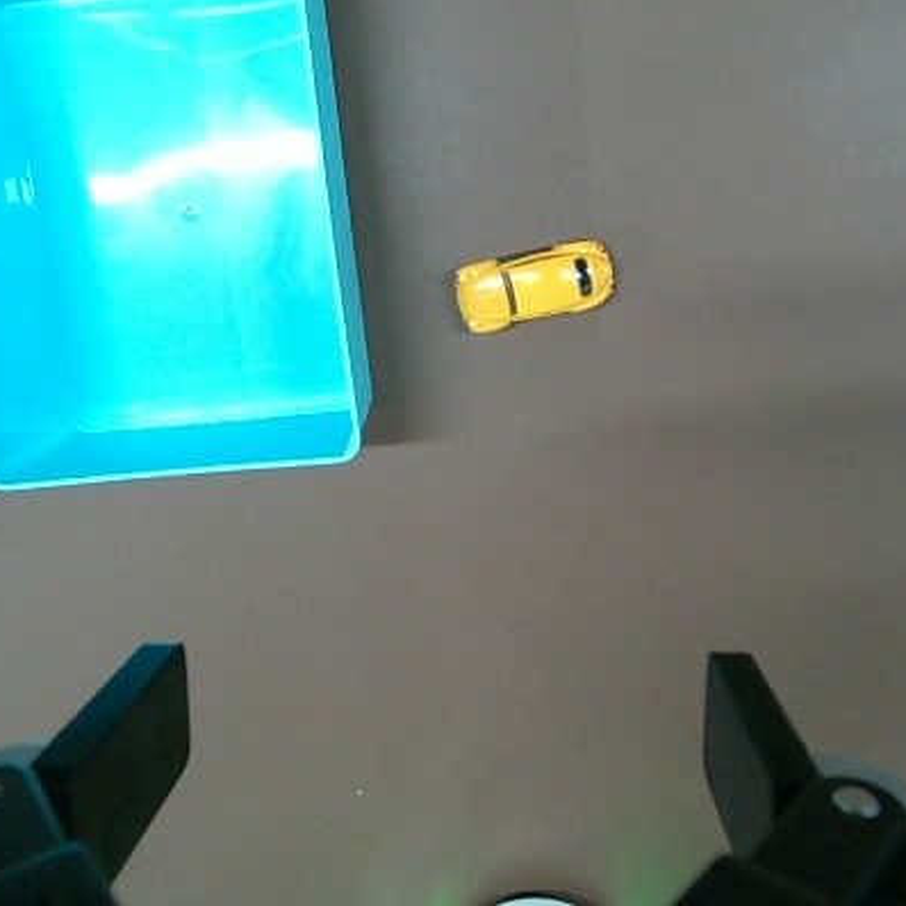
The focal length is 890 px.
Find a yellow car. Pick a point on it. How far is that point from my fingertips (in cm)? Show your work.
Where the fingertips would meet: pixel (448, 703), depth ≈ 16.4 cm
Yellow car: pixel (565, 278), depth ≈ 58.5 cm
Forward = object depth - fingertip depth = 58.5 - 16.4 = 42.1 cm
Right of the fingertips ≈ 5.1 cm
Down from the fingertips ≈ -12.2 cm
Straight-line distance = √(forward² + right² + down²) = √(42.1² + 5.1² + (-12.2)²) = 44.1 cm
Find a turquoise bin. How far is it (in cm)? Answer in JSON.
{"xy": [119, 80], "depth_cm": 59.8}
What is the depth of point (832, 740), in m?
0.671
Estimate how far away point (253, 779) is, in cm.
69.0
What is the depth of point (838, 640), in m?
0.656
